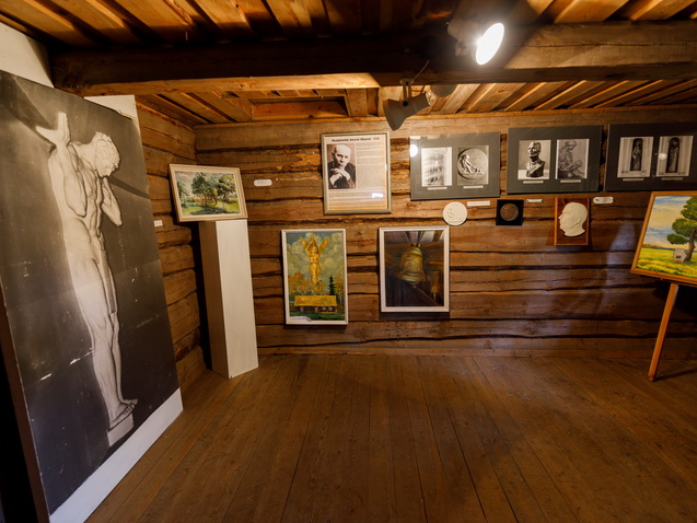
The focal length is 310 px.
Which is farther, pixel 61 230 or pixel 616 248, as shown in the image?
pixel 616 248

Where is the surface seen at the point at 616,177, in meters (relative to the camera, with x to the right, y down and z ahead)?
(2.80, -0.88, 3.17)

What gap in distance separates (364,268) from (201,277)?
1.79 metres

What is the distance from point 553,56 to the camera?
163 cm

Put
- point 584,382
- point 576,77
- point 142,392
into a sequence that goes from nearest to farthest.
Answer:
1. point 576,77
2. point 142,392
3. point 584,382

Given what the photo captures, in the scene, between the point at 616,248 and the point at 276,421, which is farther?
the point at 616,248

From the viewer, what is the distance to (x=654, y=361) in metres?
2.95

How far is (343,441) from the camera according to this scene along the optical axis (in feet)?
7.77

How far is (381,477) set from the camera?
2050mm

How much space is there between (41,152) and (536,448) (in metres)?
3.57

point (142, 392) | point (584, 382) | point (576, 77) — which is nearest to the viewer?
point (576, 77)

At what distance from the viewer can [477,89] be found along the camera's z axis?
2.53 m

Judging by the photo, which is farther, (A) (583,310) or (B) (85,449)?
(A) (583,310)

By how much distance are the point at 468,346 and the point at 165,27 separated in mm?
3771

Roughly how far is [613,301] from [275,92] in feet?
13.3

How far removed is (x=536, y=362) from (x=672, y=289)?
4.52ft

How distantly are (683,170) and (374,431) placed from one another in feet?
13.0

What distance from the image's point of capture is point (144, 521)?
187 cm

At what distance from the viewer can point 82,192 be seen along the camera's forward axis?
1954 mm

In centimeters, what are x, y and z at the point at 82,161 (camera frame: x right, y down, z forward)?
(-163, -62, 196)

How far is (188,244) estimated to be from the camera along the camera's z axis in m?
3.35

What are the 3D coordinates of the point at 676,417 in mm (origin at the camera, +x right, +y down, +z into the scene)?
(2598, 1227, 2452)

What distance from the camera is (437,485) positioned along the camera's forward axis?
1.98 m
